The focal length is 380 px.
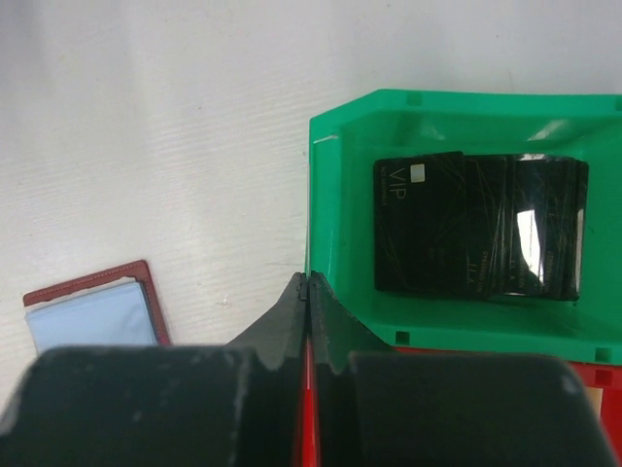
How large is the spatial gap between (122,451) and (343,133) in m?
0.206

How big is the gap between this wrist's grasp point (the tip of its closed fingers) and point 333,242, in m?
0.073

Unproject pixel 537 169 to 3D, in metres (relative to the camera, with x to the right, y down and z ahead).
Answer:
(0.136, -0.041, 0.227)

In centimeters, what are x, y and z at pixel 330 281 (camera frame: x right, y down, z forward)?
(1.1, 2.5, 22.0)

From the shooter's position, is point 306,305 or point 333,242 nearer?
point 306,305

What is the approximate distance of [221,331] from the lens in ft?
0.903

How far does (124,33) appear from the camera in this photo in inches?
10.85

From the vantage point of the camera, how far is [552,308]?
231 mm

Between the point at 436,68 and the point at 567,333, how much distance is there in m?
0.177

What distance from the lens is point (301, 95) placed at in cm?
26.2

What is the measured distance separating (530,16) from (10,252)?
16.14 inches

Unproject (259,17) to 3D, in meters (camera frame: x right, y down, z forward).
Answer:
(-0.036, -0.154, 0.263)

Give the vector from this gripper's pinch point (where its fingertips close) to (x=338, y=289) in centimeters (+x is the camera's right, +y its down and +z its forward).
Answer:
(1.7, 1.2, 7.2)

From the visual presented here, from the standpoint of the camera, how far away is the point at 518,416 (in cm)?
3.0

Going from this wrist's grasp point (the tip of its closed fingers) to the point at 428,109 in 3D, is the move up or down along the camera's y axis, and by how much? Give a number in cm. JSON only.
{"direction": "up", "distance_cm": 7.8}

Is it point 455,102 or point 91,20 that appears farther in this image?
point 91,20

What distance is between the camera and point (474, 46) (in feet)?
0.808

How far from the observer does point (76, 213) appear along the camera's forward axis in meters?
0.285

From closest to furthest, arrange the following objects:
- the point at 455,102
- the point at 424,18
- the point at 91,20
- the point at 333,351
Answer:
the point at 333,351 < the point at 455,102 < the point at 424,18 < the point at 91,20

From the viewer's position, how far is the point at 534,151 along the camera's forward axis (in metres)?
0.228

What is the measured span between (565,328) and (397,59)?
0.191 meters

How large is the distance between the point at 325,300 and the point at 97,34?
0.287m

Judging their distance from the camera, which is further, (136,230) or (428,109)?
(136,230)

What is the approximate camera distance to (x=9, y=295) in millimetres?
296

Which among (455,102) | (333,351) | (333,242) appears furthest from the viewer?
(333,242)

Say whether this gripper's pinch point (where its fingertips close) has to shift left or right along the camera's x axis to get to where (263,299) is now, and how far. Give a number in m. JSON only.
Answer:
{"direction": "left", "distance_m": 0.033}
